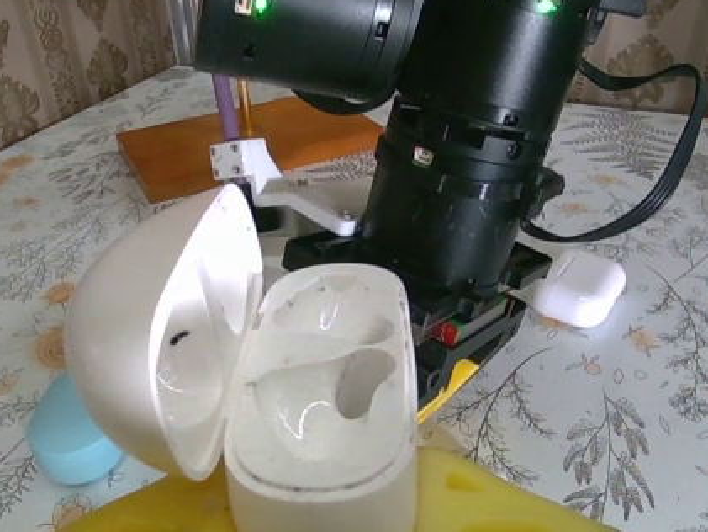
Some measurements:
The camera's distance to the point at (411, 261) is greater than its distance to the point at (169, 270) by 16.2 cm.
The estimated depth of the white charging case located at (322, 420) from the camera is 7.3 cm.
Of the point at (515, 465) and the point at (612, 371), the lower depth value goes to the point at (515, 465).
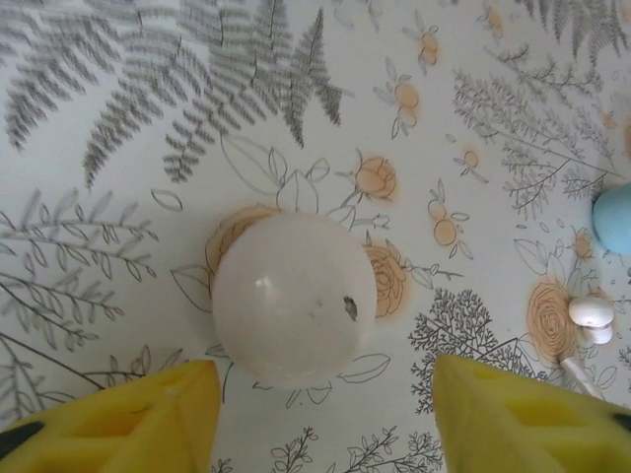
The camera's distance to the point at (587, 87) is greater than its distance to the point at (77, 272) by 15.1 cm.
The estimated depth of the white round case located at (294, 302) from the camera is 10.2 cm.
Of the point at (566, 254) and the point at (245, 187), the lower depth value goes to the point at (245, 187).
